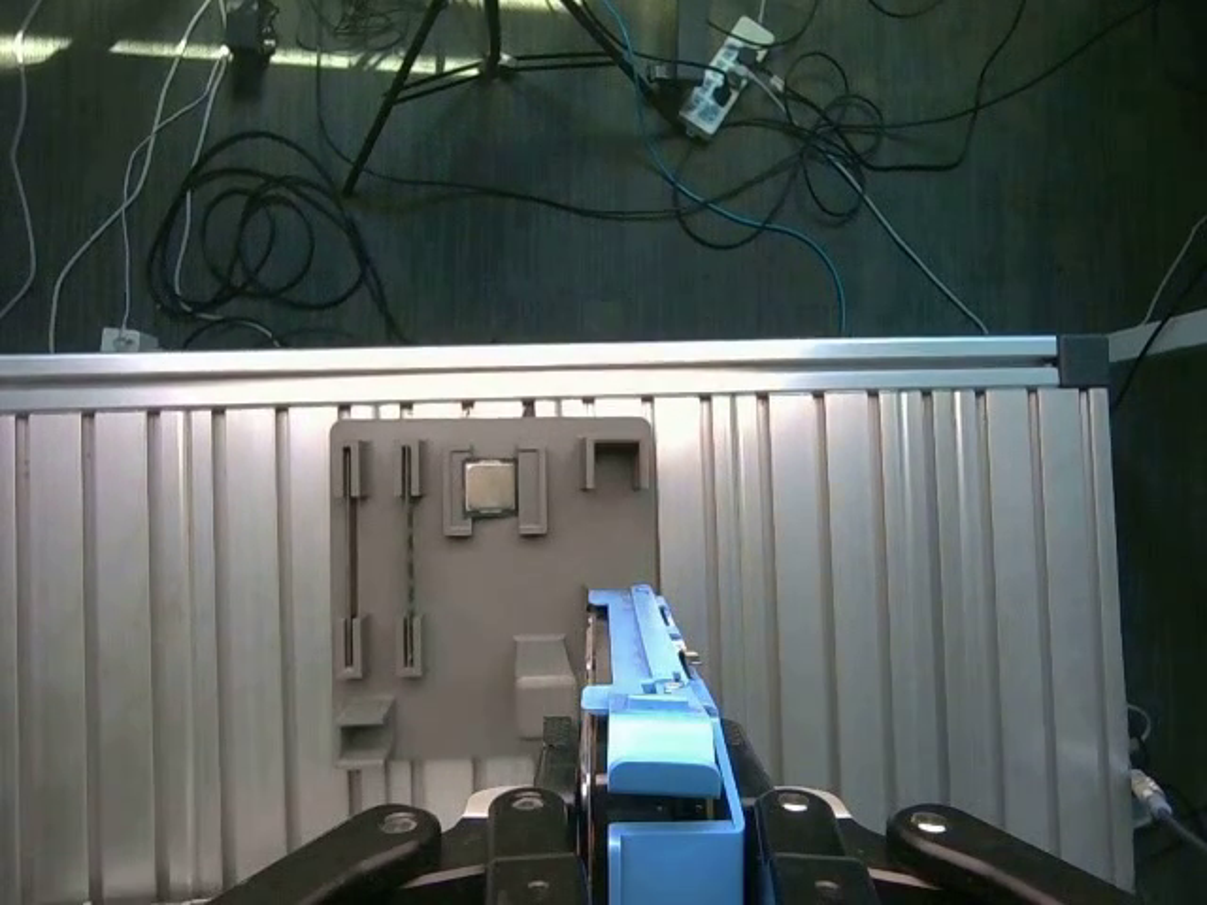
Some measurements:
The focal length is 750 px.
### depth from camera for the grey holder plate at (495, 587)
48.1 centimeters.

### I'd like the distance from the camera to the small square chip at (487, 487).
47.4 centimeters.

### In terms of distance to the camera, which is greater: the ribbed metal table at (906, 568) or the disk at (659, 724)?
The ribbed metal table.

